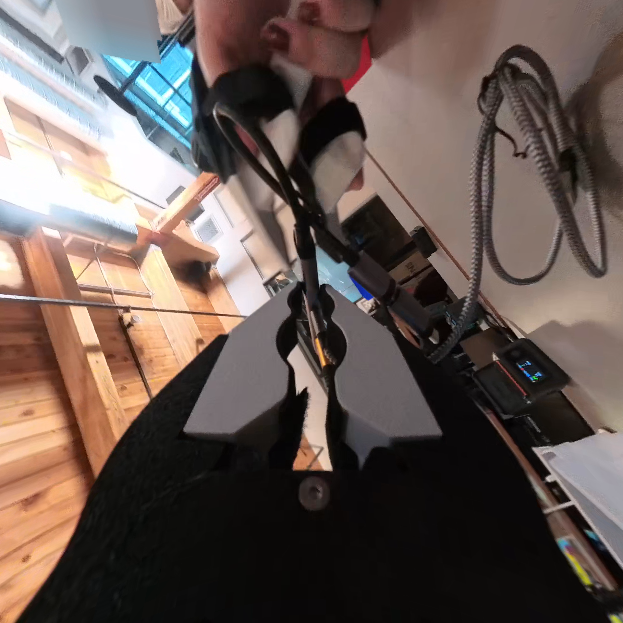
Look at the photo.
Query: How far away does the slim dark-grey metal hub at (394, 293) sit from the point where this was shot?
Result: Close to 5 inches.
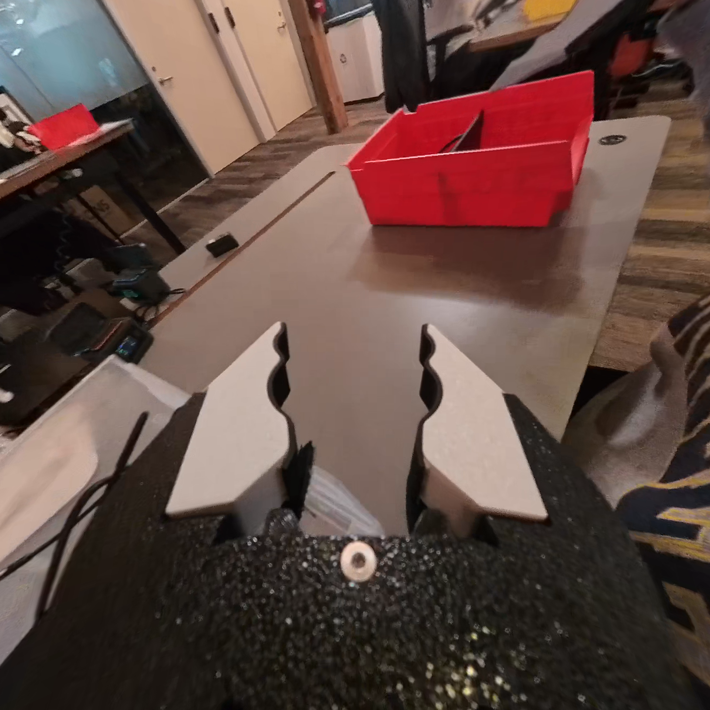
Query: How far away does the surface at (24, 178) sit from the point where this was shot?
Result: Close to 45 inches.
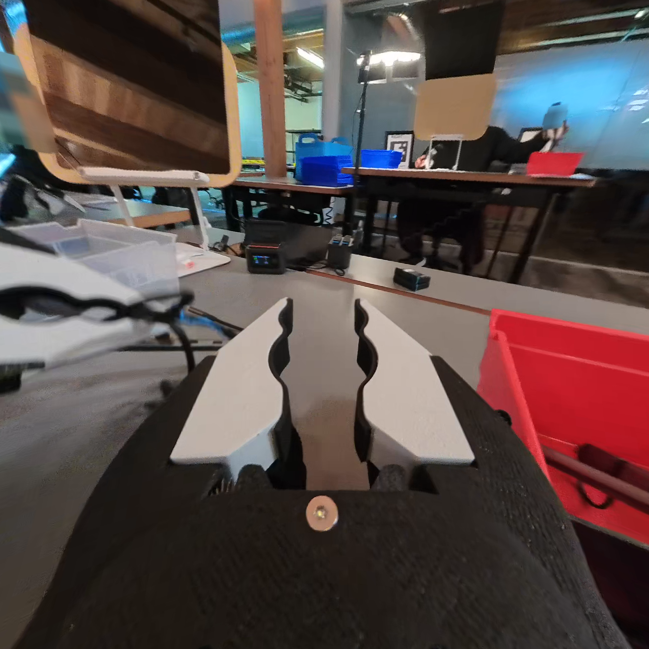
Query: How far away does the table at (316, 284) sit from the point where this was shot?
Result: Close to 20 inches.
